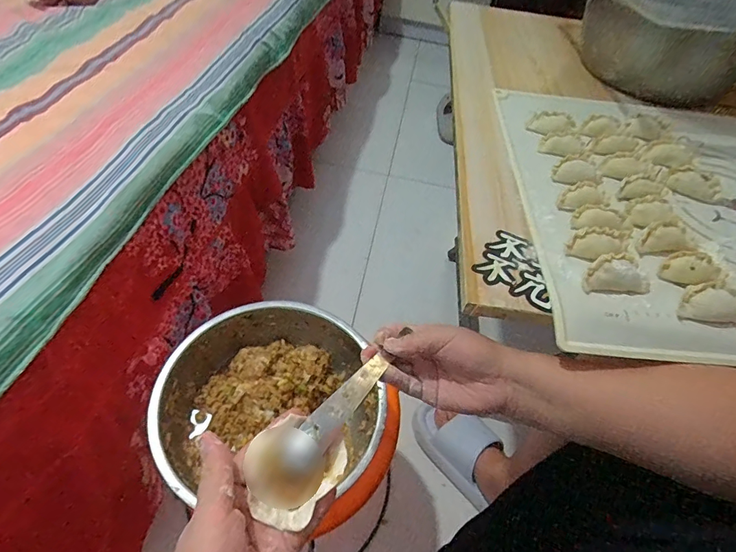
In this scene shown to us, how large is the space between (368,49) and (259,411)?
150.5 centimetres

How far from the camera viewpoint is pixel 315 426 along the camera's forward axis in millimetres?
289

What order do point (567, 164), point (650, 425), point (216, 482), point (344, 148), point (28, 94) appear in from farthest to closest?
point (344, 148) > point (28, 94) > point (567, 164) > point (650, 425) > point (216, 482)

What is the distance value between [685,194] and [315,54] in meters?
0.870

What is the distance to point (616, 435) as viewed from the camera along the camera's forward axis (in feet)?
1.116

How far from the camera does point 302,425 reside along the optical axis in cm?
29.5

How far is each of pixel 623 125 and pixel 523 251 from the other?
276 mm

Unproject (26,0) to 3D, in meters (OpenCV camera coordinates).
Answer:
(-0.529, -0.427, 0.666)

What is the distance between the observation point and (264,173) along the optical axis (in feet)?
2.617

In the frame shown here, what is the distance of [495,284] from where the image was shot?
1.205ft

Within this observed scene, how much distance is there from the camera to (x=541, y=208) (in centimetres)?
43.9

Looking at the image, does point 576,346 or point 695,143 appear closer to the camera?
point 576,346

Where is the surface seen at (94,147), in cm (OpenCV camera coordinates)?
(-31.0, -14.6, 48.8)

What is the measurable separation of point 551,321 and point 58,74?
0.647 m

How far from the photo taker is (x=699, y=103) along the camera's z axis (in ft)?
2.229

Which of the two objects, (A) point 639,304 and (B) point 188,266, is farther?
(B) point 188,266

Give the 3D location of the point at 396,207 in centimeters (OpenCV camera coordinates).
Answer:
(7.9, -18.7, 117.8)

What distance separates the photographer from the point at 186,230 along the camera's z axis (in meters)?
0.587

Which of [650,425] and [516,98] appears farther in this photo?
[516,98]

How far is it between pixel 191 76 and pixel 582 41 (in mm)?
620

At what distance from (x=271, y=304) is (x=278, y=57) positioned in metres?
0.507

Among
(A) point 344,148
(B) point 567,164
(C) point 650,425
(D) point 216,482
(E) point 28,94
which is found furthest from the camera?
(A) point 344,148

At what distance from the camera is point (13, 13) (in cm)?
64.5
